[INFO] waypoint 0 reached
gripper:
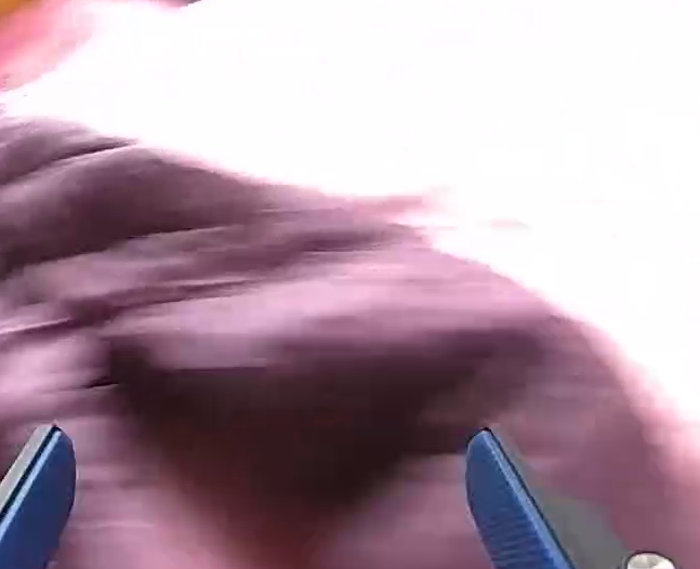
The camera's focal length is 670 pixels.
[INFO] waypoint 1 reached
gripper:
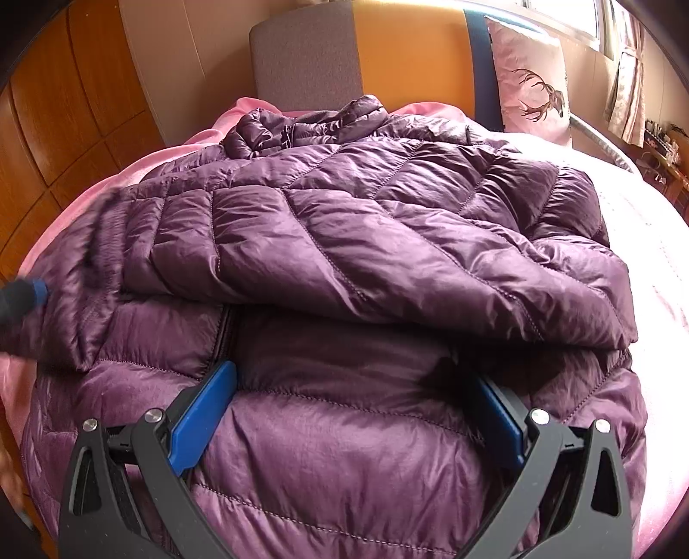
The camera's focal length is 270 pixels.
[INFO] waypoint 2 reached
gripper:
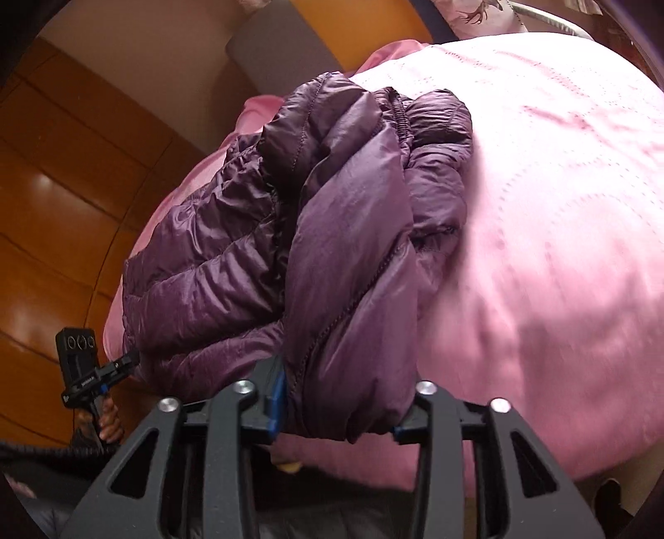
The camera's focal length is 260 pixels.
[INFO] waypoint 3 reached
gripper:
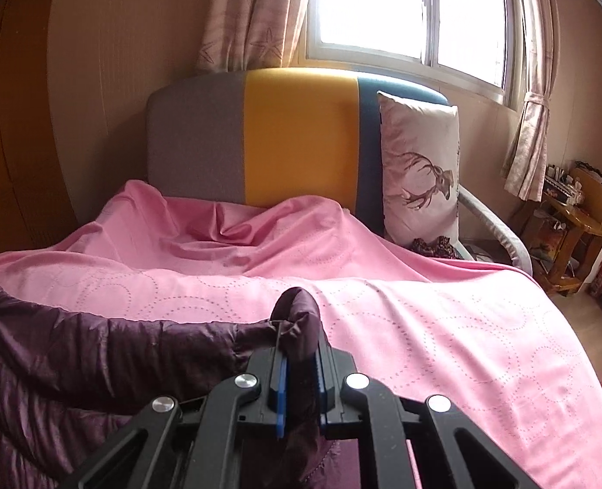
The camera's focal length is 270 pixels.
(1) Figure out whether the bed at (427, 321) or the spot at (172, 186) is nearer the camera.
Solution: the bed at (427, 321)
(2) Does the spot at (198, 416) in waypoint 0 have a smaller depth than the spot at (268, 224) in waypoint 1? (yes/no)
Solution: no
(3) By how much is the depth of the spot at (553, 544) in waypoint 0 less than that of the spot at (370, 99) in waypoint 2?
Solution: 3.1 cm
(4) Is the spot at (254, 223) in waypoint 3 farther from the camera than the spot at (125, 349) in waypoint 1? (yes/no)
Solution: yes
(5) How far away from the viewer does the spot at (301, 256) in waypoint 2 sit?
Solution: 9.3 cm
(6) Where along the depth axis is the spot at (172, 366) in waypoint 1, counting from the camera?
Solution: 10.2 cm
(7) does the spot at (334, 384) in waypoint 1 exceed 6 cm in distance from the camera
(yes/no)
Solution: yes
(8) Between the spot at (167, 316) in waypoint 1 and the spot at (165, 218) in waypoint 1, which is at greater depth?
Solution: the spot at (165, 218) in waypoint 1
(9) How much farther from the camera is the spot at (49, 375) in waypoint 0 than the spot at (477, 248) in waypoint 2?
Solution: 8.0 cm
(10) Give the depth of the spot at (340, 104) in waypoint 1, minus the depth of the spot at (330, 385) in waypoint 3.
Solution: 66.0 cm
